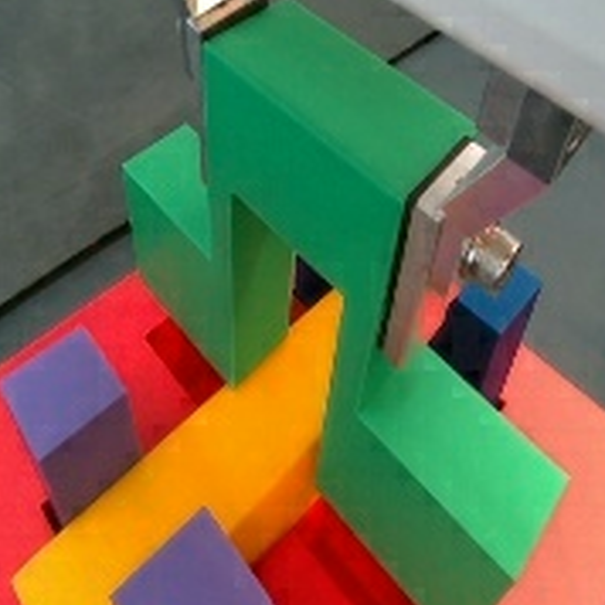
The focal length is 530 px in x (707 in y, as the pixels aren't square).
distance from camera to the long yellow bar near (209, 487) (inches): 6.9
distance from camera to the blue block near (491, 324) (inches): 7.3
closer to camera (point (304, 192) vs point (8, 25)): point (304, 192)
estimated depth of point (399, 463) (inches): 5.7
closer to camera (point (154, 151) vs point (429, 474)): point (429, 474)
